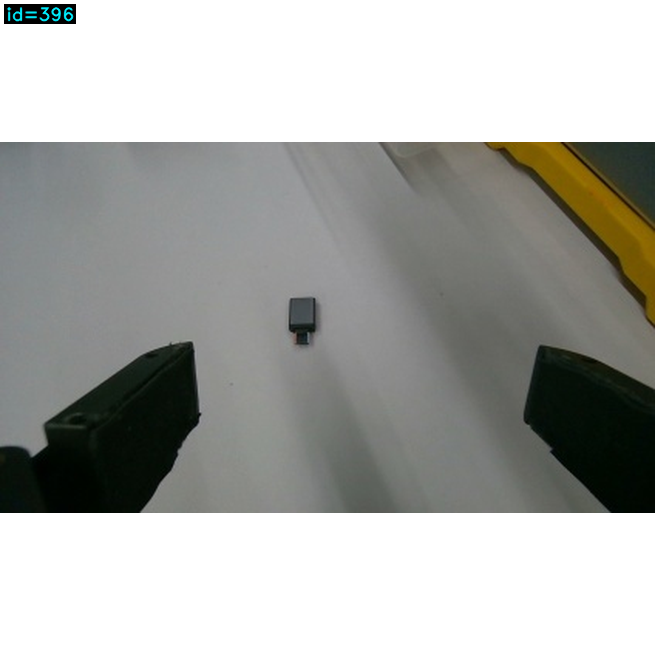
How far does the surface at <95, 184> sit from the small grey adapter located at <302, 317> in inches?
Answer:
7.5
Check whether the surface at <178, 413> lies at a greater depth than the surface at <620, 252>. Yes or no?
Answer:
No.
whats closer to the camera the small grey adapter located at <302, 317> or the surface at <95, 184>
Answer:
small grey adapter located at <302, 317>
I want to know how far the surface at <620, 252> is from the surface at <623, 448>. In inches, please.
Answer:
6.6
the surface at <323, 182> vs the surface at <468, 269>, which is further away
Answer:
surface at <323, 182>
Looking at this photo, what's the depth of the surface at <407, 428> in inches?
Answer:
6.5
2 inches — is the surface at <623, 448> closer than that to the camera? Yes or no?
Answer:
No.
